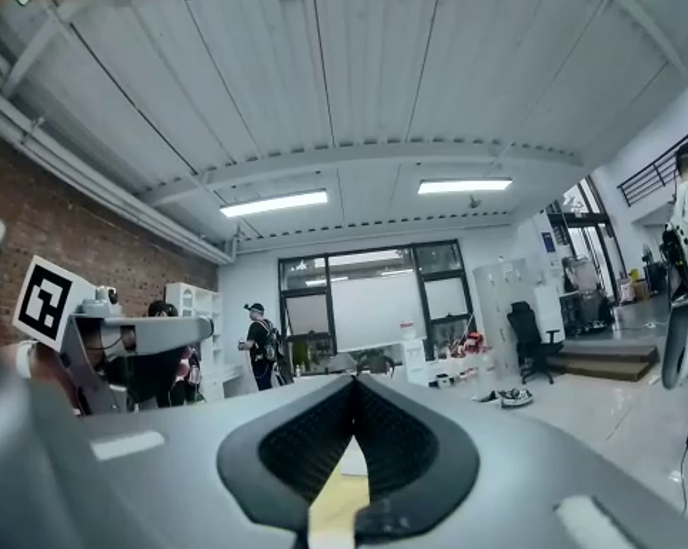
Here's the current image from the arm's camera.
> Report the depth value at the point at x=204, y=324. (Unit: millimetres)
201 mm
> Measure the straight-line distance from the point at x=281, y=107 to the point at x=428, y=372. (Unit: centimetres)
379.5 cm
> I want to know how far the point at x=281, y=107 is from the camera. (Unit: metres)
1.377 m
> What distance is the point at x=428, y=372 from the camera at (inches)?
121.3 in
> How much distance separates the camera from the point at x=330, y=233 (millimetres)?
3645 mm
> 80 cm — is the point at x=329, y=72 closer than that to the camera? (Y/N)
N
